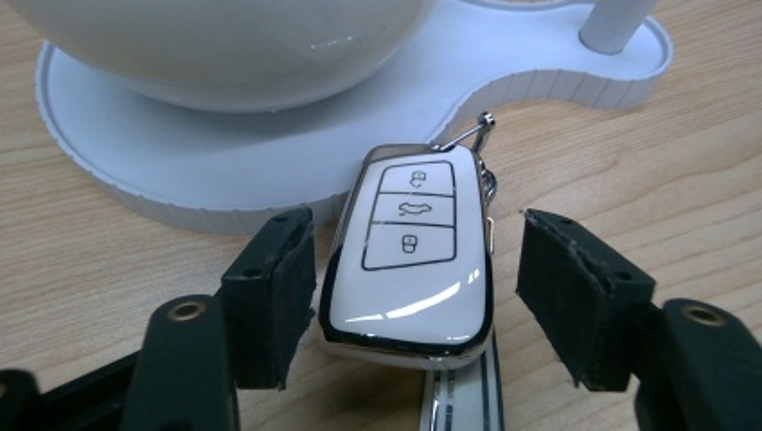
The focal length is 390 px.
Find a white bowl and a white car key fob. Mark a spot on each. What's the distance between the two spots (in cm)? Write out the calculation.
White bowl: at (229, 56), depth ≈ 8.9 cm
White car key fob: at (405, 300), depth ≈ 8.9 cm
Difference across the image ≈ 6.9 cm
Depth difference = 8.9 - 8.9 = 0.0 cm
Straight-line distance = √(difference across the image² + depth difference²) = √(6.9² + 0.0²) = 6.9 cm
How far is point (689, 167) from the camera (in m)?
0.153
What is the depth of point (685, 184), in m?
0.149
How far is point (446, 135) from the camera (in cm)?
14.6
